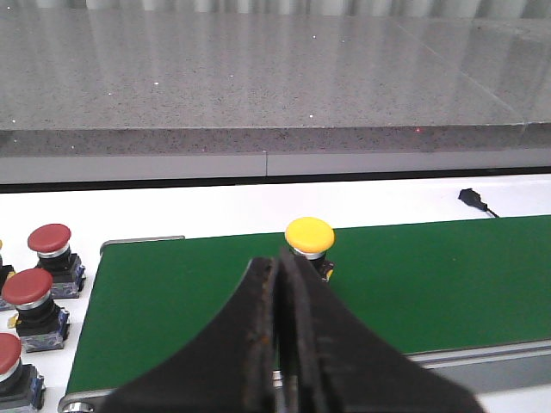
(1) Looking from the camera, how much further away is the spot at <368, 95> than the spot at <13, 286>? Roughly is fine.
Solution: 12 inches more distance.
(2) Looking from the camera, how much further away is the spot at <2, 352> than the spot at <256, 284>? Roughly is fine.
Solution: 8 inches more distance.
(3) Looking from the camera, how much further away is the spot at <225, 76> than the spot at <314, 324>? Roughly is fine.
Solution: 25 inches more distance.
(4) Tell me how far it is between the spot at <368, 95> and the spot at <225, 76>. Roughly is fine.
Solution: 9 inches or so.
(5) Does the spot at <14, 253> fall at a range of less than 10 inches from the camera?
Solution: nope
